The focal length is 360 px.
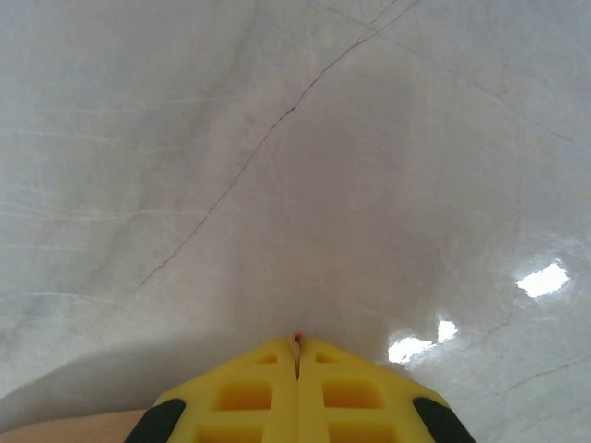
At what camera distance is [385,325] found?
0.09 meters

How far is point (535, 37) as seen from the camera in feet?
0.23

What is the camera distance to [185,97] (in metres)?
0.08

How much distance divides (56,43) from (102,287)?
6.1 centimetres

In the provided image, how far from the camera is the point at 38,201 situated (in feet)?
0.31

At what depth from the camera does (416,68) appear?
2.94 inches

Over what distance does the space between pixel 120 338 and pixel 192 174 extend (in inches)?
2.08

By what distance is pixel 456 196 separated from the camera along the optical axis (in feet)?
0.26

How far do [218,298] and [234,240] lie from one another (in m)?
0.02

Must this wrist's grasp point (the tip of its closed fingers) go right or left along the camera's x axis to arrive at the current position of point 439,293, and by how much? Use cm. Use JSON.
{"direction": "right", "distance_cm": 3.4}

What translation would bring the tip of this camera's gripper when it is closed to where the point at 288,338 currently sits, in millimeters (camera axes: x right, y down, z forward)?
(-2, -7, -5)

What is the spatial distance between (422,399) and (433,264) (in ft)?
0.11

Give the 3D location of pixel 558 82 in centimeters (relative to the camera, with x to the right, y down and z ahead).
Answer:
(5.4, -2.8, 7.2)

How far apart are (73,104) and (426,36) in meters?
0.08

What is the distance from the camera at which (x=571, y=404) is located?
90mm

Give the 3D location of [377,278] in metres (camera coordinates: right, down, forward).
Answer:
(0.021, 0.013, 0.088)

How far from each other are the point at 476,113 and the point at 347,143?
0.089 feet

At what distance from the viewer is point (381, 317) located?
0.297 ft

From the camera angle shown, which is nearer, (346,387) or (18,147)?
(346,387)

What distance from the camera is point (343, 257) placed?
88mm

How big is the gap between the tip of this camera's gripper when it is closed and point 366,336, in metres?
0.02

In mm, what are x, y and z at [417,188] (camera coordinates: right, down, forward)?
(28, -8, 81)

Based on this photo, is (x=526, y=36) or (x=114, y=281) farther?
(x=114, y=281)

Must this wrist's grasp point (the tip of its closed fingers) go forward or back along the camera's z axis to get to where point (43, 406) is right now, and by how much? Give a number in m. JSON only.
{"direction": "forward", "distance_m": 0.020}
